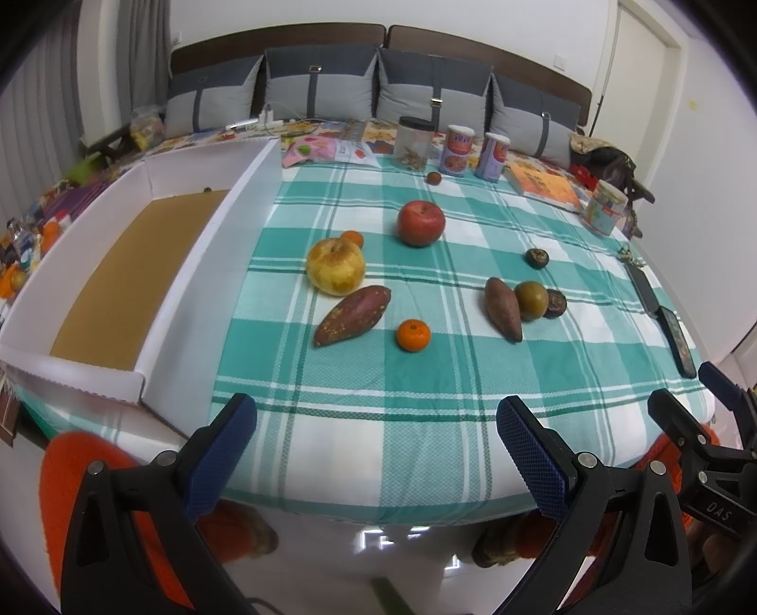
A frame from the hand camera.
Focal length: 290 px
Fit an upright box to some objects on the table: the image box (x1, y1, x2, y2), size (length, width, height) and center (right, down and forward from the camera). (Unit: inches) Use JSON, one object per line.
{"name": "purple sweet potato", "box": [314, 285, 391, 347], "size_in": [3.3, 1.3, 1.4], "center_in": [-1.0, 0.6, 11.2]}

